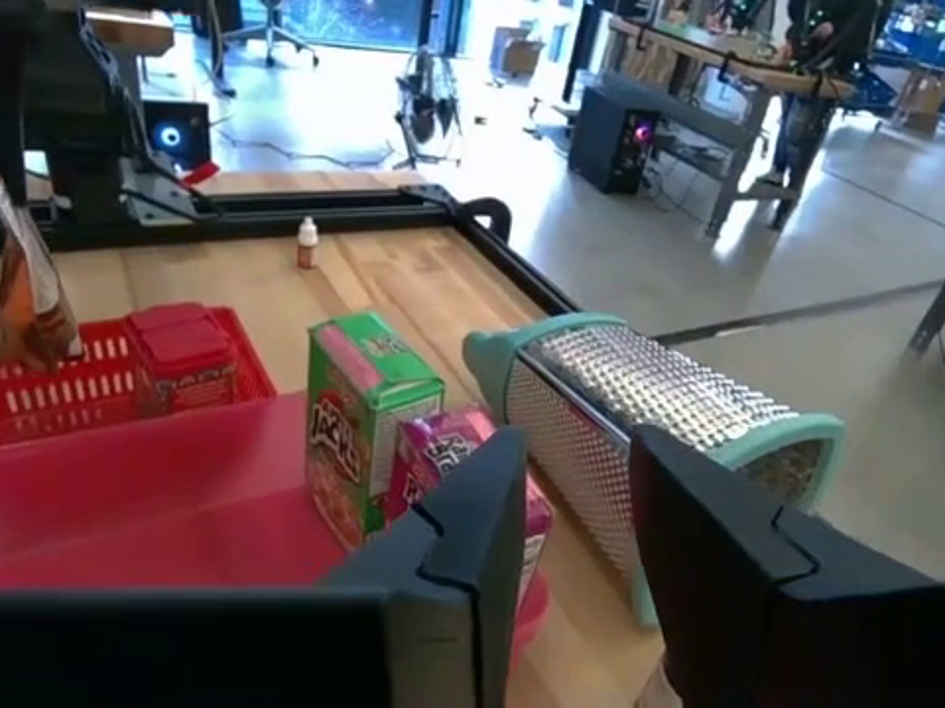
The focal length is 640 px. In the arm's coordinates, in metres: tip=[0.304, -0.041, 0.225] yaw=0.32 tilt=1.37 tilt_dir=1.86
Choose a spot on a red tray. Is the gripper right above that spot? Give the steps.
Red tray: pixel (14, 404)
Spot straight below the gripper: below the picture
Error right in the picture ≈ -0.298 m
Error up in the picture ≈ 0.224 m
Picture right, in the arm's axes = (cos(yaw), sin(yaw)) = (cos(0.32), sin(0.32)) = (0.949, 0.315)
Picture up, in the arm's axes = (-sin(yaw), cos(yaw)) = (-0.315, 0.949)
Move = error right · picture right + error up · picture up = -0.298 · (0.949, 0.315) + 0.224 · (-0.315, 0.949) = (-0.353, 0.119) m
Goal = tip + move = (0.304, -0.041) + (-0.353, 0.119) = (-0.049, 0.078) m
Length of the move = √((-0.353)² + 0.119²) = 0.373 m
Lined up (within 0.02 m)? 0.373 ≥ 0.02, so no
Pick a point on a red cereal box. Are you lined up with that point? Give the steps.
Red cereal box: pixel (440, 439)
Spot straight below the gripper: below the picture
Error right in the picture ≈ -0.034 m
Error up in the picture ≈ 0.129 m
Picture right, in the arm's axes = (cos(yaw), sin(yaw)) = (cos(0.32), sin(0.32)) = (0.949, 0.315)
Picture up, in the arm's axes = (-sin(yaw), cos(yaw)) = (-0.315, 0.949)
Move = error right · picture right + error up · picture up = -0.034 · (0.949, 0.315) + 0.129 · (-0.315, 0.949) = (-0.073, 0.112) m
Goal = tip + move = (0.304, -0.041) + (-0.073, 0.112) = (0.231, 0.071) m
Length of the move = √((-0.073)² + 0.112²) = 0.134 m
Lined up (within 0.02 m)? 0.134 ≥ 0.02, so no
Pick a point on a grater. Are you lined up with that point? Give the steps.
Grater: pixel (579, 380)
Spot straight below the gripper: below the picture
Error right in the picture ≈ 0.041 m
Error up in the picture ≈ 0.245 m
Picture right, in the arm's axes = (cos(yaw), sin(yaw)) = (cos(0.32), sin(0.32)) = (0.949, 0.315)
Picture up, in the arm's axes = (-sin(yaw), cos(yaw)) = (-0.315, 0.949)
Move = error right · picture right + error up · picture up = 0.041 · (0.949, 0.315) + 0.245 · (-0.315, 0.949) = (-0.038, 0.245) m
Goal = tip + move = (0.304, -0.041) + (-0.038, 0.245) = (0.266, 0.204) m
Length of the move = √((-0.038)² + 0.245²) = 0.248 m
Lined up (within 0.02 m)? 0.248 ≥ 0.02, so no
